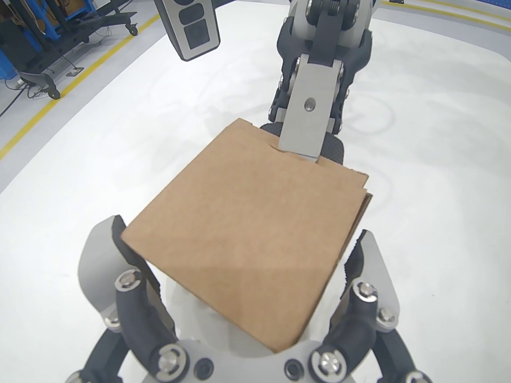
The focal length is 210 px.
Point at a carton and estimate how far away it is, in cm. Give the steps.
Position in the image: (246, 230)
Opposite edges: (184, 168), (332, 272)
Size in pixels = sqrt((332 - 184)^2 + (272 - 168)^2) = 181 px
True size: about 8.2 cm
Distance = focal length * true size / size in pixels = 210 * 8.2 / 181 = 9.5 cm
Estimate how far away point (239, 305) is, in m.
0.078
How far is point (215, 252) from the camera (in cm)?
8.4
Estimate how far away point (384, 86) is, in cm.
26.4
